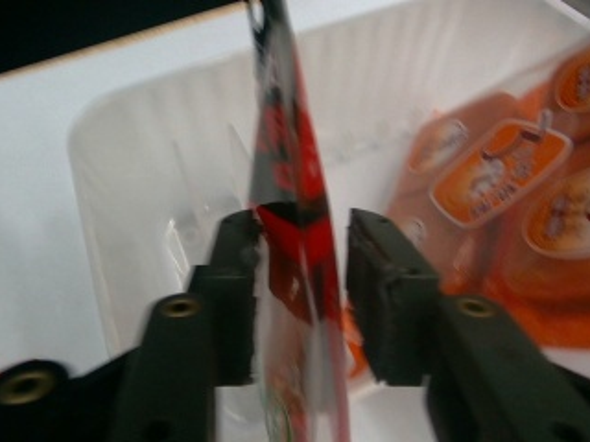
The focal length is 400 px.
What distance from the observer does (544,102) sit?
173mm

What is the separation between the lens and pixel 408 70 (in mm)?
237

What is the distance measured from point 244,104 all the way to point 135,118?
0.175 feet

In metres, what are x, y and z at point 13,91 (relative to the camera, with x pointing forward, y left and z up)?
(0.300, 0.222, 0.103)

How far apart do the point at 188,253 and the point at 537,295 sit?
16.9 centimetres

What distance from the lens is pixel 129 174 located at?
0.628ft

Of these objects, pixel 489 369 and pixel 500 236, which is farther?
pixel 500 236

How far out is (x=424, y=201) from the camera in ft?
0.642

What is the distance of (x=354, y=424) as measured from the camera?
186 mm

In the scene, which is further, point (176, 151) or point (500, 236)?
point (176, 151)

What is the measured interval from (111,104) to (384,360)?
15.2cm

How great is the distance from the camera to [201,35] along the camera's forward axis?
0.335m

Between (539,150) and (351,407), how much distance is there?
136 millimetres

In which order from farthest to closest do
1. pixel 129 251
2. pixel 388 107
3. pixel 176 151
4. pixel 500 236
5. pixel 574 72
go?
1. pixel 388 107
2. pixel 129 251
3. pixel 176 151
4. pixel 574 72
5. pixel 500 236

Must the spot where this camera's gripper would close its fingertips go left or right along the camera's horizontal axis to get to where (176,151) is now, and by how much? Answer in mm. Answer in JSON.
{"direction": "left", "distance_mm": 62}

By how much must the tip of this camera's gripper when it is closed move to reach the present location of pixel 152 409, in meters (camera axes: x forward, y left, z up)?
(-0.064, 0.019, -0.017)

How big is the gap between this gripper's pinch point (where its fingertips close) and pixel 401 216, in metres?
0.104

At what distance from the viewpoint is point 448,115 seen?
0.232 meters

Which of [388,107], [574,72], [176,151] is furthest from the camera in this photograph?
[388,107]

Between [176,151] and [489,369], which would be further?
[176,151]

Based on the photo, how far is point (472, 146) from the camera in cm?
19.5

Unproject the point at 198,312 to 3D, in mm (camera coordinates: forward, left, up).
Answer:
(68, 17, -16)

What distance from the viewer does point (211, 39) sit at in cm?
33.3

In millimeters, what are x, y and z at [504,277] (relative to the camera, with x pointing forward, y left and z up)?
(137, -69, -19)

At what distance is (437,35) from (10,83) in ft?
1.040

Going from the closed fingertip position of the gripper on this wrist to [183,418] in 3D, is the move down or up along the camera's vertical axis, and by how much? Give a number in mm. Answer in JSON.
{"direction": "down", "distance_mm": 18}

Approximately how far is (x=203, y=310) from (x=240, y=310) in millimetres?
10
